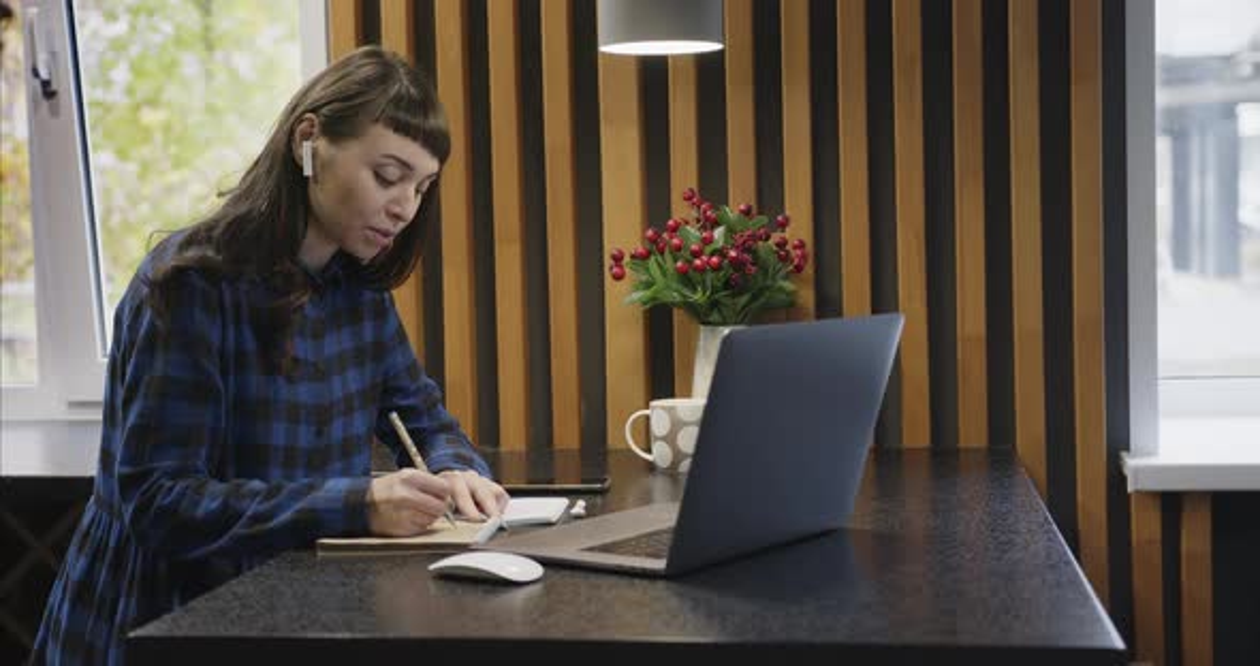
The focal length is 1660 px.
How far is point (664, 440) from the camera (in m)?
2.670
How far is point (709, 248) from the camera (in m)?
2.896
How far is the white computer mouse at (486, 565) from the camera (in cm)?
167.6
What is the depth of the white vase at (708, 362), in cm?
288.5
